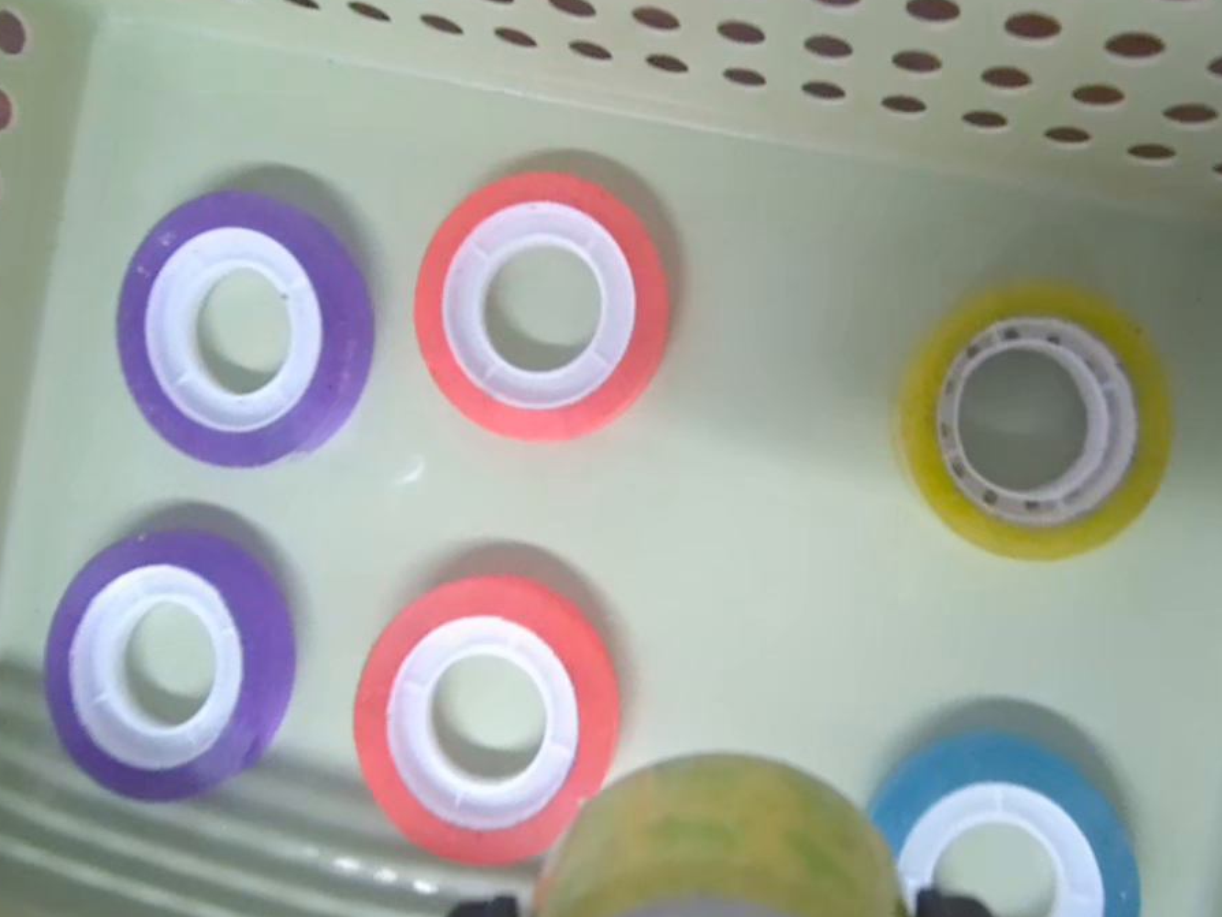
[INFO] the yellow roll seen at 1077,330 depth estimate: 0.18 m
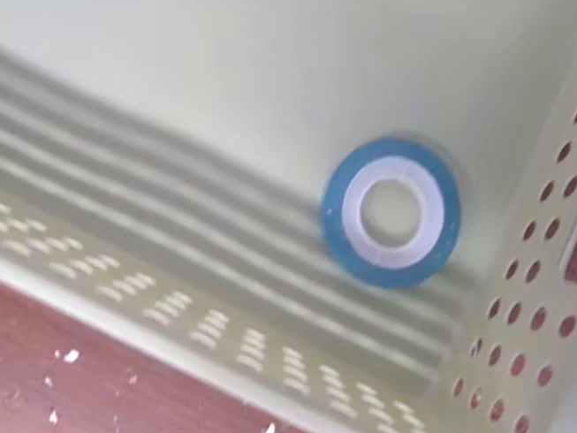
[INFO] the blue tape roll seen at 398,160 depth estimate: 0.24 m
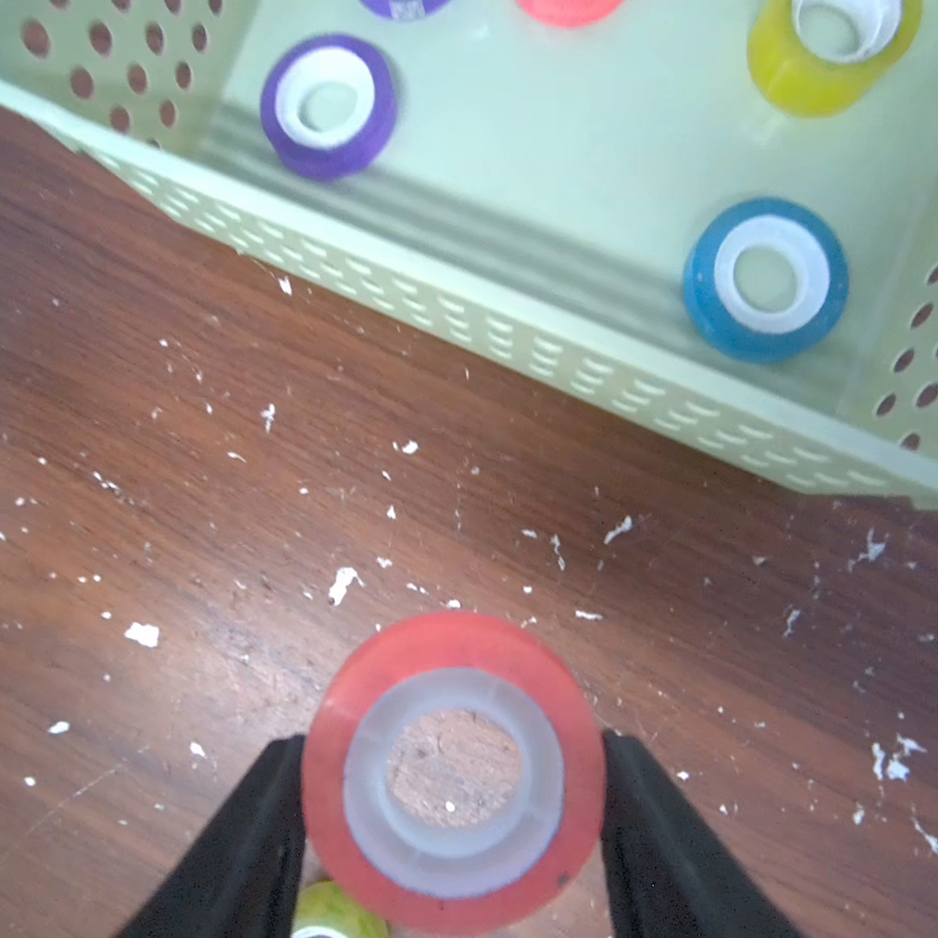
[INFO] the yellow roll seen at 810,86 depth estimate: 0.19 m
